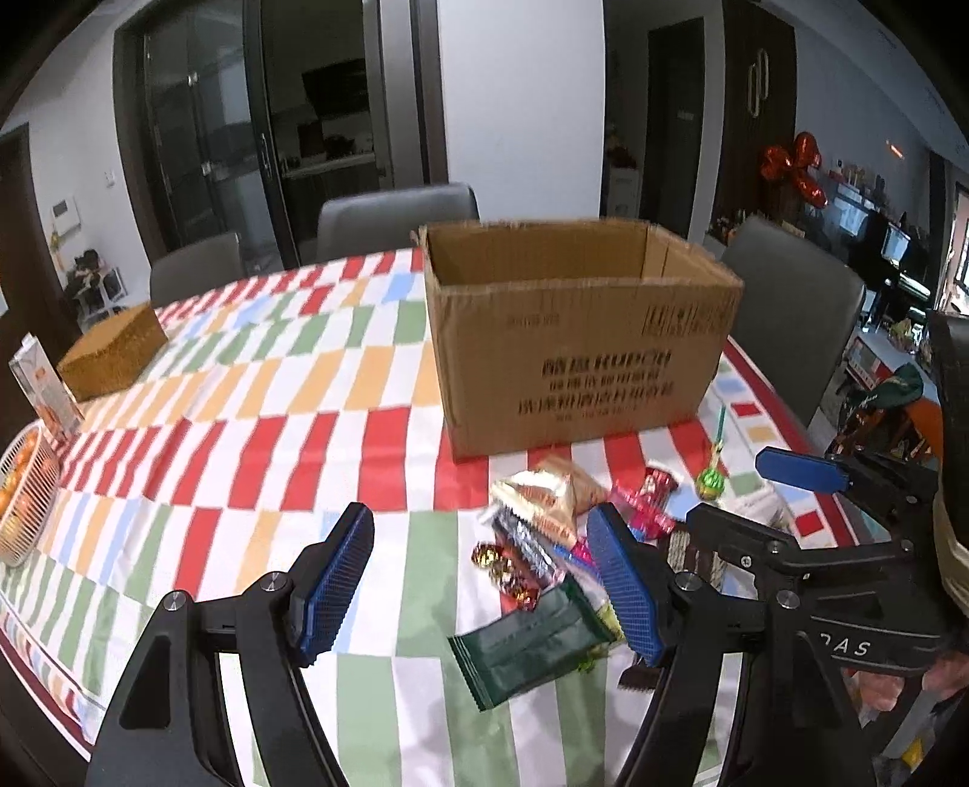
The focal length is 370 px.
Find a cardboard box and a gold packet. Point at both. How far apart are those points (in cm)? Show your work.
Cardboard box: at (570, 332), depth ≈ 22.5 cm
Gold packet: at (539, 498), depth ≈ 23.9 cm
Gap across the image ≈ 10.8 cm
Depth gap = 23.9 - 22.5 = 1.4 cm
Distance = √(gap across the image² + depth gap²) = √(10.8² + 1.4²) = 10.9 cm
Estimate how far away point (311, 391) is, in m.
0.379
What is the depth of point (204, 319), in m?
0.562
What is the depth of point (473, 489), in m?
0.285
